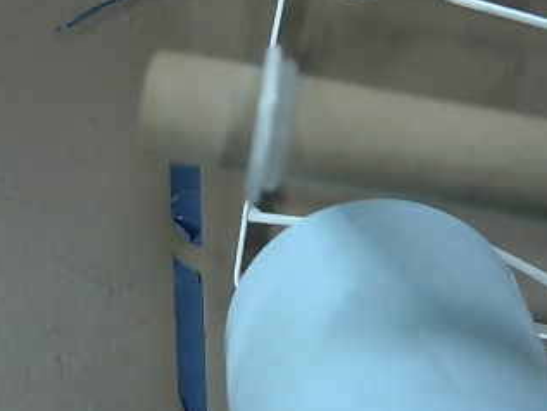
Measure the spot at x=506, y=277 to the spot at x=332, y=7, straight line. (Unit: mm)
As the crow flies, the spot at x=506, y=277 to the spot at x=332, y=7 is 127 mm.
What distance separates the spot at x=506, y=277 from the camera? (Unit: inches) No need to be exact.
The spot at x=506, y=277 lies at roughly 7 in from the camera.
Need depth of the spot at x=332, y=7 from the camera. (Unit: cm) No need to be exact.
The camera is separated from the spot at x=332, y=7 by 26 cm.
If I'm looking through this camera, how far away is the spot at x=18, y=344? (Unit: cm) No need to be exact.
The camera sees the spot at x=18, y=344 at a depth of 29 cm.
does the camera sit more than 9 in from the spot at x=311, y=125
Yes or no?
No.
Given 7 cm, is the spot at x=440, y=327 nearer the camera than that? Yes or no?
No.
